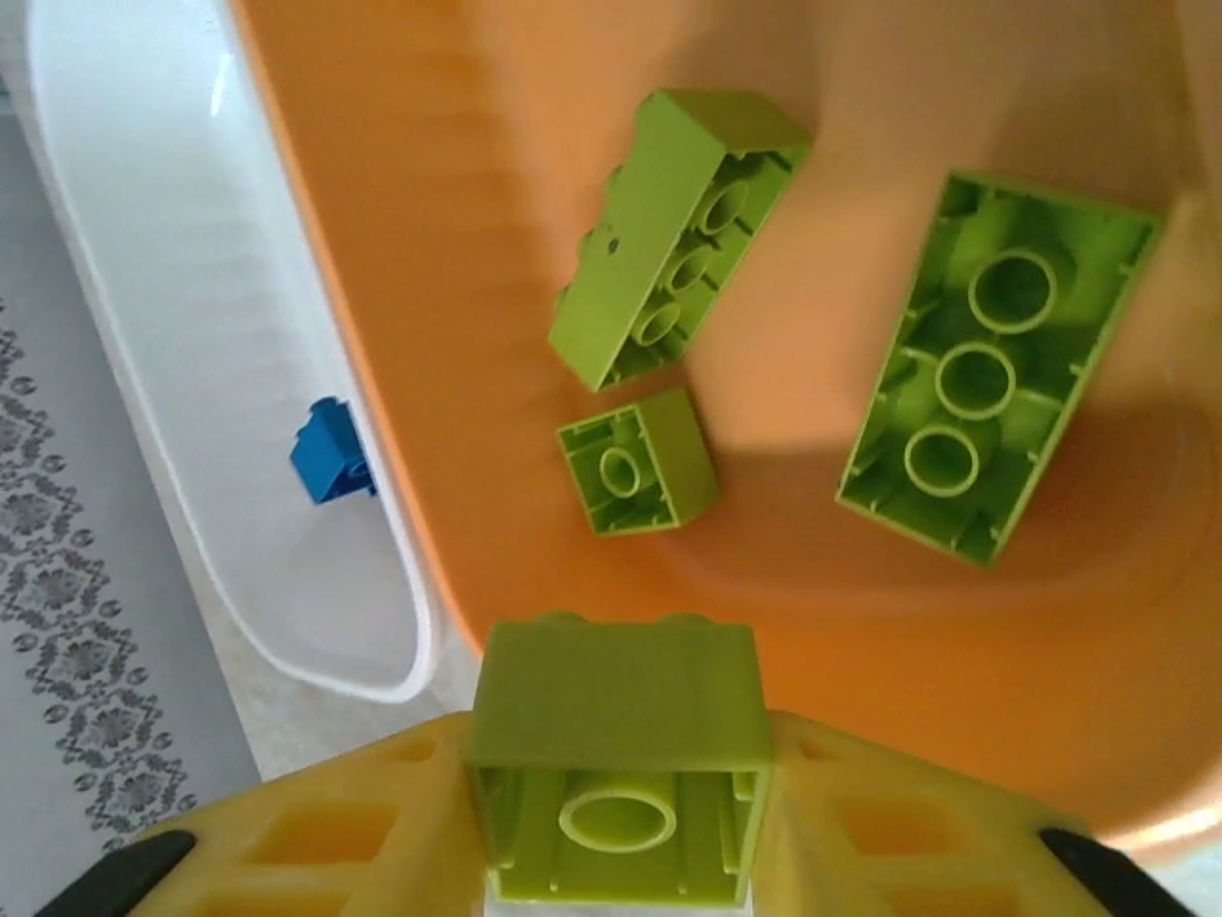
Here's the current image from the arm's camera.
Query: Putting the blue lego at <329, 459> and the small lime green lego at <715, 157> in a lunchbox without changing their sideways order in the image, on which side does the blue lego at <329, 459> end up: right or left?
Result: left
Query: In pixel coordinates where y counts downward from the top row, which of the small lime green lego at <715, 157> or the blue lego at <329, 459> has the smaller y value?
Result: the small lime green lego
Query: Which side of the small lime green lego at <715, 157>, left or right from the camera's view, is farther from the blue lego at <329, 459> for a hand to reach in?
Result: right
